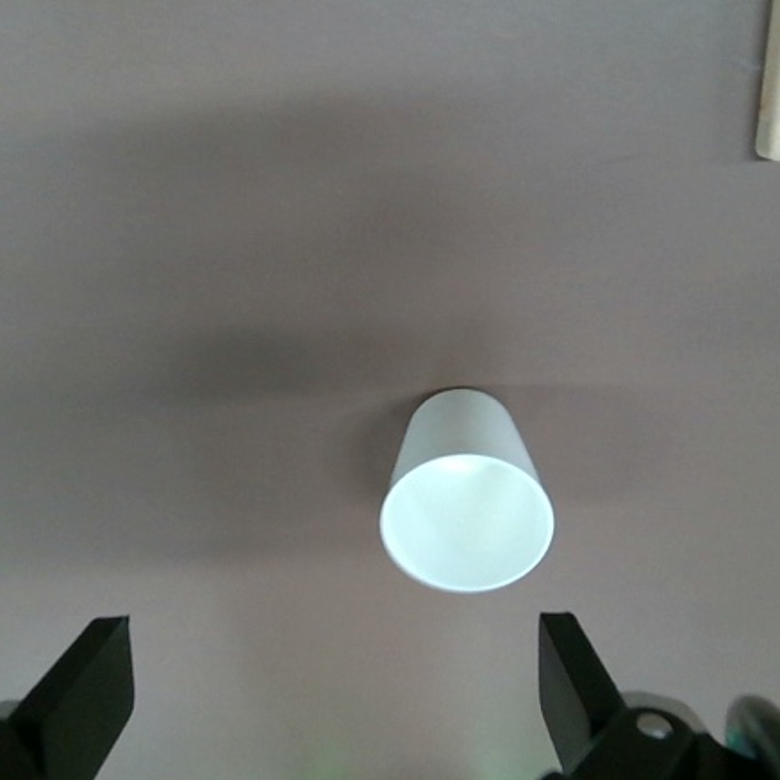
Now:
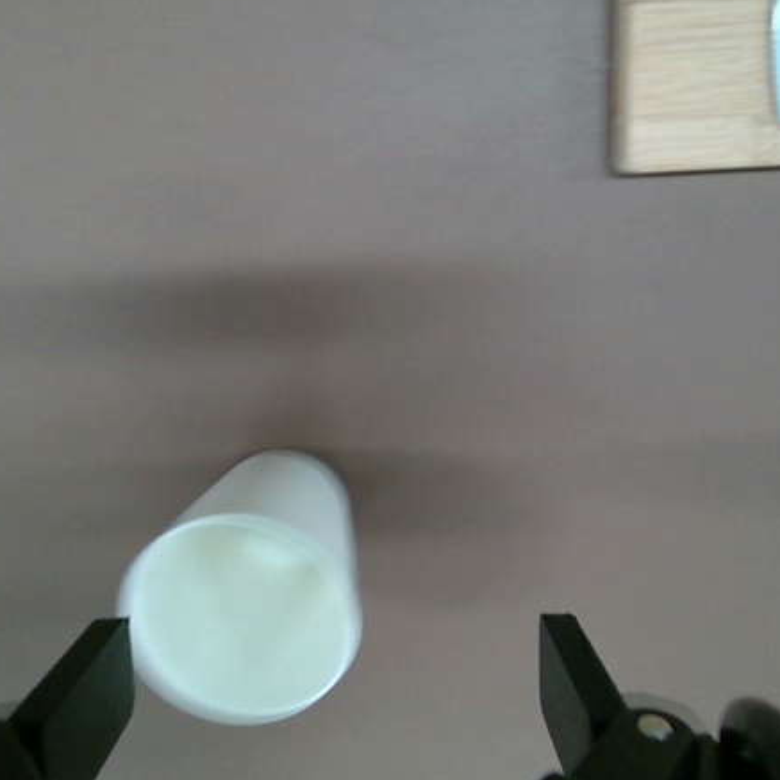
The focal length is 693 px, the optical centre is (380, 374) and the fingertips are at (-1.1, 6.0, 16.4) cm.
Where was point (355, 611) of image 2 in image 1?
[548, 513]
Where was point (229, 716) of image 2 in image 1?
[456, 591]
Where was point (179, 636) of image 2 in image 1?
[415, 541]
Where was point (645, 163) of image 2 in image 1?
out of view
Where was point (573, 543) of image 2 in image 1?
[710, 446]
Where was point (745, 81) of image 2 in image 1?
out of view
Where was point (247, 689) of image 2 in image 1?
[467, 573]
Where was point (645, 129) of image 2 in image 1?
out of view
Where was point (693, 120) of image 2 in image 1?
out of view
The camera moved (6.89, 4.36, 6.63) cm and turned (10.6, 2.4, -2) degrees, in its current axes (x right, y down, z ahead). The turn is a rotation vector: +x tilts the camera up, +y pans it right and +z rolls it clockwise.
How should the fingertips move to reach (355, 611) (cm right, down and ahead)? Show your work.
Same point in image 1: (548, 513)
Lens distortion: small
Without the rotation = (548, 513) rotated by (-10.6, -2.4, 2) degrees = (519, 657)
Parallax in x = 519 - 355 = 164 px
Pixels from centre = 519 - 380 = 139 px
Depth = (focal length * move right - pixels from centre * move ahead) / parallax = (693 * 6.89 - 139 * 6.63) / 164 = (4774.77 - 921.57) / 164 = 3853.2 / 164 = 23.5 cm
Right of the camera = (x - centre x) * depth / focal length = (355 - 380) * 23.5 / 693 = -0.8 cm
Down from the camera = (y - centre y) * depth / focal length = (611 - 374) * 23.5 / 693 = 8.0 cm
From the fingertips = (right, down, depth) - fingertips = (-0.8, 8.0, 23.5) - (-1.1, 6.0, 16.4) = (0.3, 2.0, 7.1) cm
Would the fingertips close on that exact spot? no
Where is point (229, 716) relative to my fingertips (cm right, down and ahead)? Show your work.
Same point in image 1: (456, 591)
Lens distortion: small
Without the rotation = (456, 591) rotated by (-10.6, -2.4, 2) degrees = (421, 743)
Parallax in x = 421 - 229 = 192 px
Pixels from centre = 421 - 380 = 41 px
Depth = (focal length * move right - pixels from centre * move ahead) / parallax = (693 * 6.89 - 41 * 6.63) / 192 = (4774.77 - 271.83) / 192 = 4502.94 / 192 = 23.5 cm
Right of the camera ~ -5.2 cm
Down from the camera ~ 11.8 cm
From the fingertips = (right, down, depth) - fingertips = (-5.2, 11.8, 23.5) - (-1.1, 6.0, 16.4) = (-4.1, 5.8, 7.1) cm
Would the fingertips close on that exact spot? no
